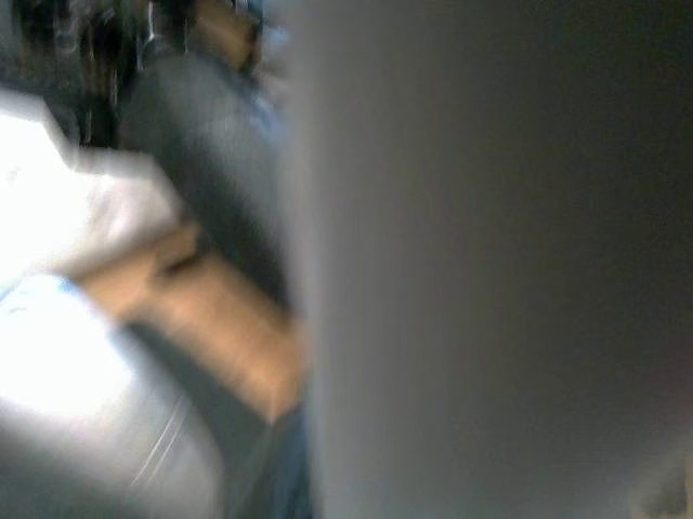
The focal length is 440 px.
pixel (474, 32) distance from viewpoint:
6.5 centimeters
pixel (434, 420) distance from lens:
7.5 centimeters
pixel (349, 252) ↔ pixel (643, 406) distance:
5.8 centimeters
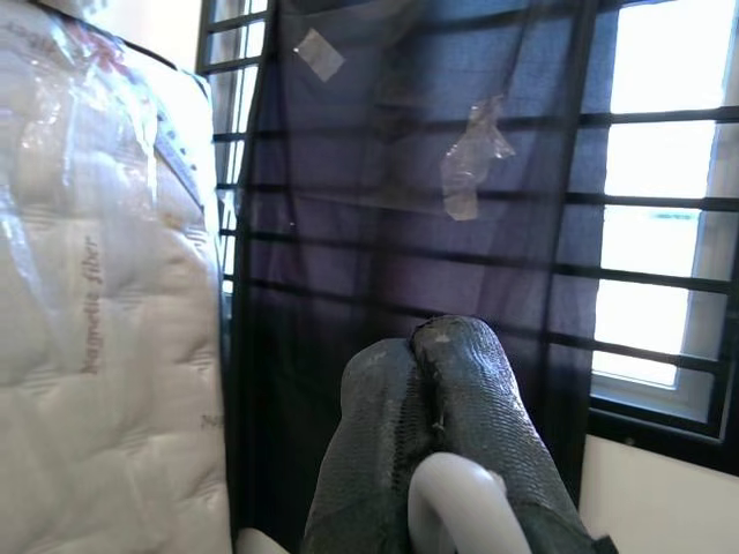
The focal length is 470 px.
pixel (184, 206) distance from viewpoint:
90.6 centimeters
pixel (29, 159) distance from lens:
69.1 centimeters
pixel (184, 206) ↔ pixel (314, 44) distance:
39.4 centimeters
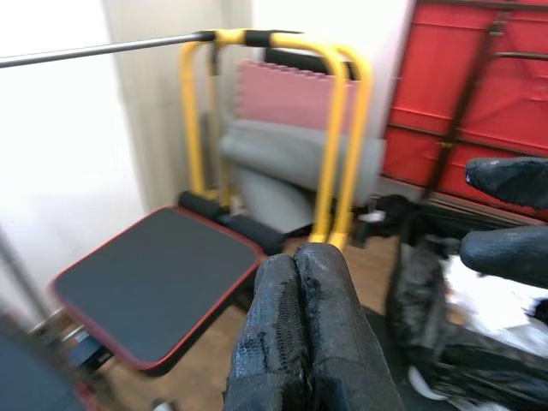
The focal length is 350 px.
pixel (142, 117) distance from viewpoint:
109.0 centimeters
pixel (449, 315) distance from lens:
86.3 centimeters
pixel (449, 315) ↔ pixel (433, 19) distance:
82.9 centimeters
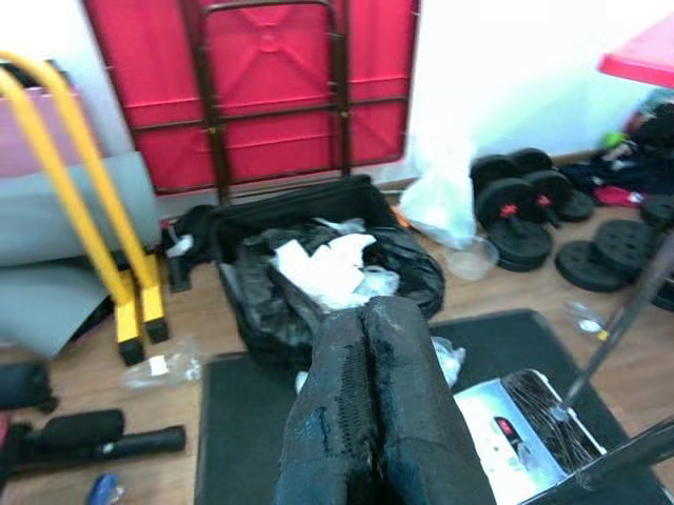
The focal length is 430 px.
pixel (249, 293) distance from viewpoint:
91.3 centimeters
pixel (246, 89) distance from lens:
111.3 centimeters
pixel (249, 293) ↔ pixel (412, 323) distance:
86.1 centimeters
